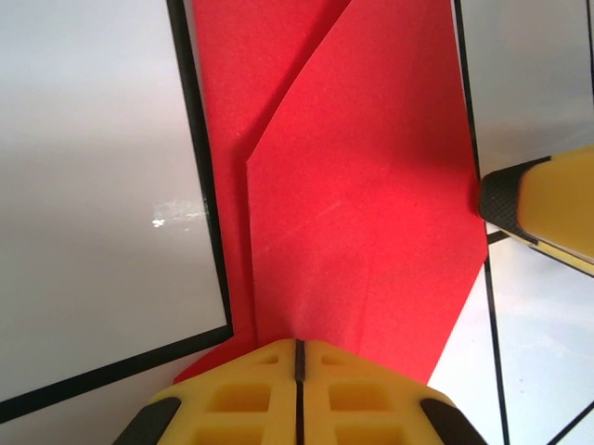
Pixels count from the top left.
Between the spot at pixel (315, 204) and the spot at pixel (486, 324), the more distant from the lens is the spot at pixel (486, 324).
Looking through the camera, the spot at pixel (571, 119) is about 0.17 meters away.
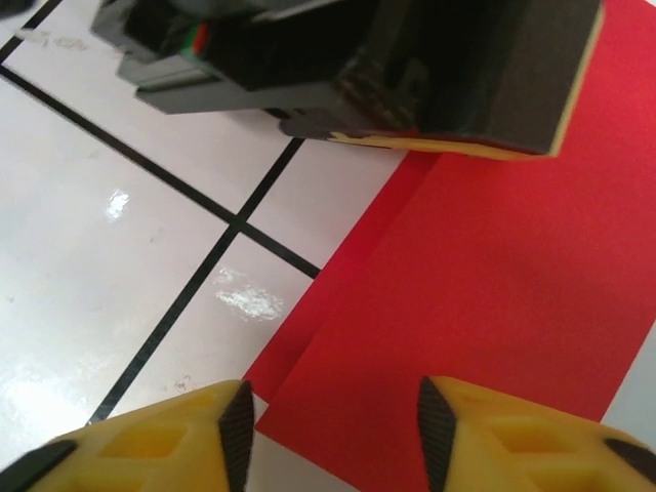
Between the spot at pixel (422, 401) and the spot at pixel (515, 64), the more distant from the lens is the spot at pixel (422, 401).
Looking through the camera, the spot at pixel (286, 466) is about 0.12 meters away.
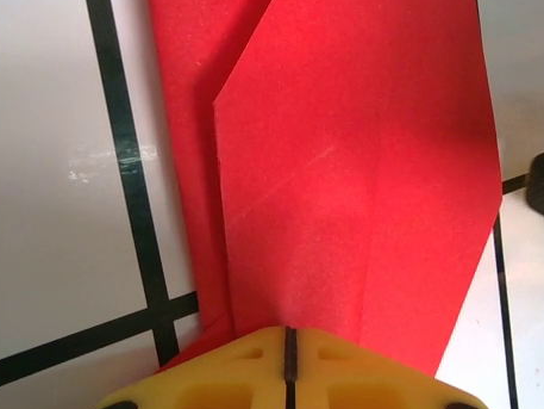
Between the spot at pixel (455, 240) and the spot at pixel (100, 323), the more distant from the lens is the spot at pixel (455, 240).
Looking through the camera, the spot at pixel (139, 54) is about 0.08 meters away.
